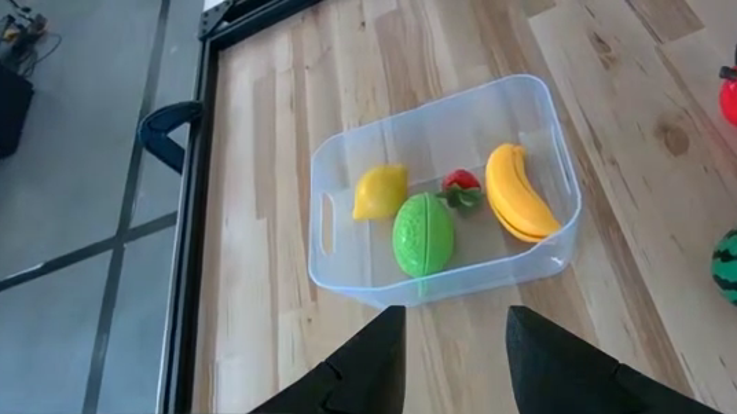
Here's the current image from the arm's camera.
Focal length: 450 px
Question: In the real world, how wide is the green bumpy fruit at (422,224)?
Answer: 4.9 cm

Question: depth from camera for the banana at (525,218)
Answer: 32.9 cm

